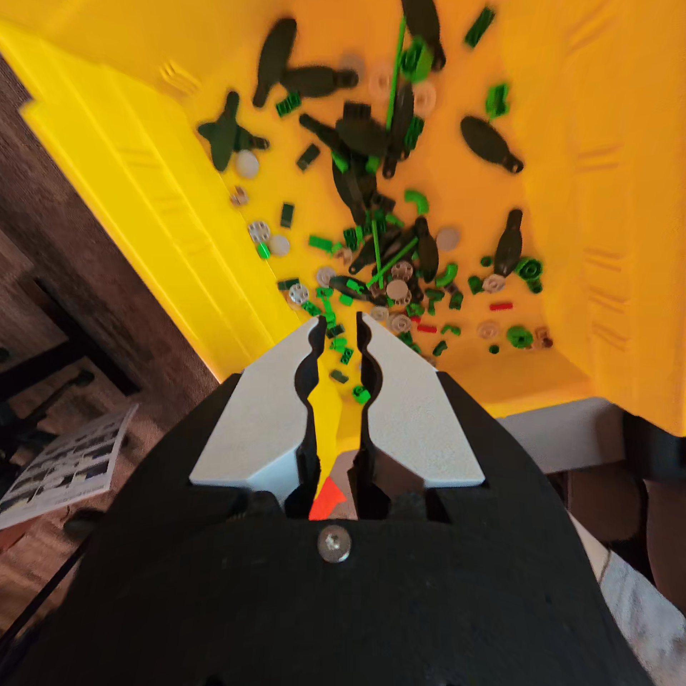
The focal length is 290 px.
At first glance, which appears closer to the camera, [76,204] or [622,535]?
[622,535]

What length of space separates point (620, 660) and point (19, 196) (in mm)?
1530

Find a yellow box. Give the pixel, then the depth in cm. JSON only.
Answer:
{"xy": [579, 185], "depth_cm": 14.2}

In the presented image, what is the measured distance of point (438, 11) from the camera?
0.153 metres

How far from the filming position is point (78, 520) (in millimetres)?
1795

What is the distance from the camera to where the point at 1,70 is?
0.792 meters

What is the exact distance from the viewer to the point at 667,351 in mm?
131

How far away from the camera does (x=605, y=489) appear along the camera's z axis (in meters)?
0.424

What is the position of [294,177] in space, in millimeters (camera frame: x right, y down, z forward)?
(-33, -114, 197)

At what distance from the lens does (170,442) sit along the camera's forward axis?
2.86 inches

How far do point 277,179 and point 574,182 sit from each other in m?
0.173

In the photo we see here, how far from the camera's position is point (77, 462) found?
86.3 cm

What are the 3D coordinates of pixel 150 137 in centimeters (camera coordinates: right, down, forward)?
(-10.4, -11.1, 15.5)

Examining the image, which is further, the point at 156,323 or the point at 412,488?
the point at 156,323

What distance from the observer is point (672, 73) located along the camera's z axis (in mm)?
90

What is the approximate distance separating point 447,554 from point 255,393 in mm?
62

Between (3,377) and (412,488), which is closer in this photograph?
(412,488)

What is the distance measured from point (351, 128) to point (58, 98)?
0.447 ft
